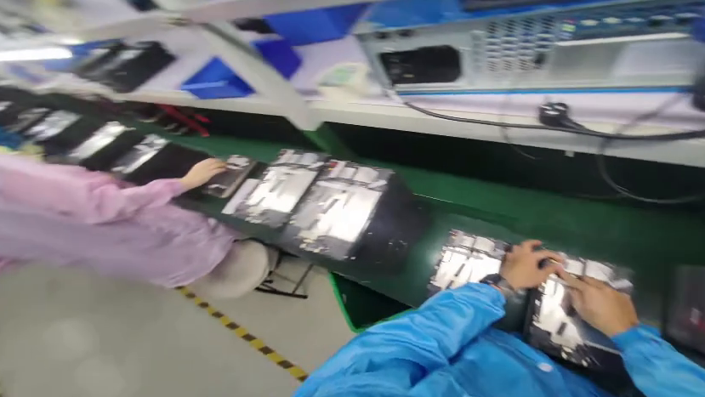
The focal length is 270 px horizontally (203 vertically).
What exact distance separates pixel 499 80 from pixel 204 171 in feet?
3.080

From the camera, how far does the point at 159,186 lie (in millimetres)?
939

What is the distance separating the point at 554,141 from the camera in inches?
12.55

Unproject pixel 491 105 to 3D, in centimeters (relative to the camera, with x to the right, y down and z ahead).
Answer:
(20.0, -17.6, 34.7)

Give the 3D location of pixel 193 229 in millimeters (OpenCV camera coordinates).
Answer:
(-598, 156, 1159)

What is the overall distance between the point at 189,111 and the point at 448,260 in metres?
1.112

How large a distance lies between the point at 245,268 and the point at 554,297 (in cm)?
124.0

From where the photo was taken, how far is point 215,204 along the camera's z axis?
1234 mm

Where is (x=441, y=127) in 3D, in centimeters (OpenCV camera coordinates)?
(14.6, -15.1, 40.8)

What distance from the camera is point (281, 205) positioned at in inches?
22.85

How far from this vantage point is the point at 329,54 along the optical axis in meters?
0.653

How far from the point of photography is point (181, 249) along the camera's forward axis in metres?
1.149

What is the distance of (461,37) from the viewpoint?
1.062 feet

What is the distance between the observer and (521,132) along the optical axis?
0.335 metres

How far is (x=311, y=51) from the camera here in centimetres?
66.8

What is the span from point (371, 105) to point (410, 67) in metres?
0.101

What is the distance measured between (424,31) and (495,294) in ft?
1.808
